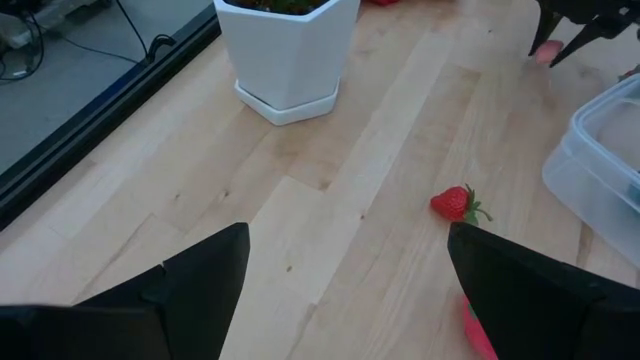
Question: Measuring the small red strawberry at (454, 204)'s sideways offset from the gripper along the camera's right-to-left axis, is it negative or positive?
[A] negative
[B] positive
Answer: [A]

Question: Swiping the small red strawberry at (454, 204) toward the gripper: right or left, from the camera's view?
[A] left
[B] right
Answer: [A]

